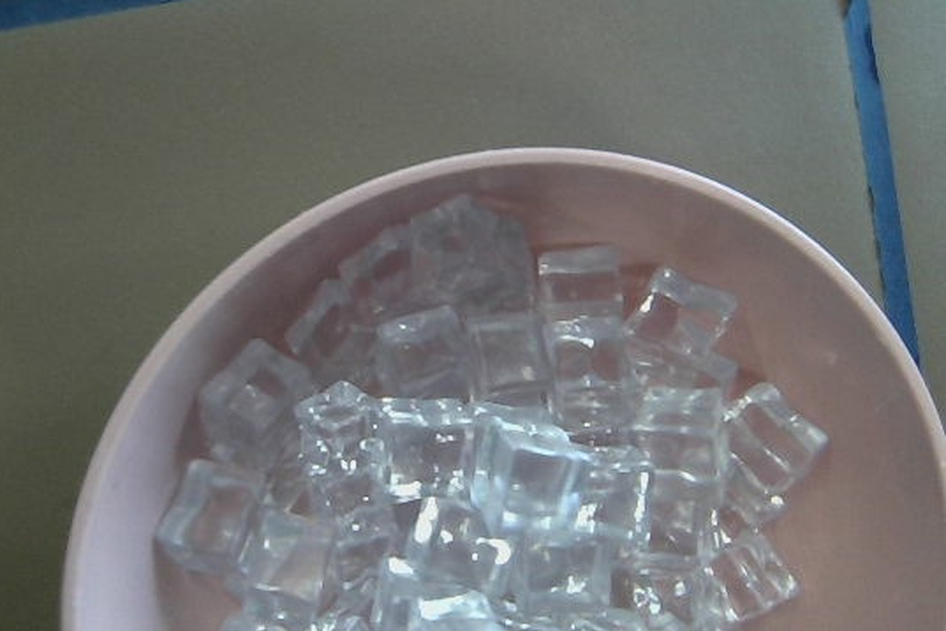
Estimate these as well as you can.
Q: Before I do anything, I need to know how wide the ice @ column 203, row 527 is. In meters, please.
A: About 0.021 meters
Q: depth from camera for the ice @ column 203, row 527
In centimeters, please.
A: About 21.8 centimeters
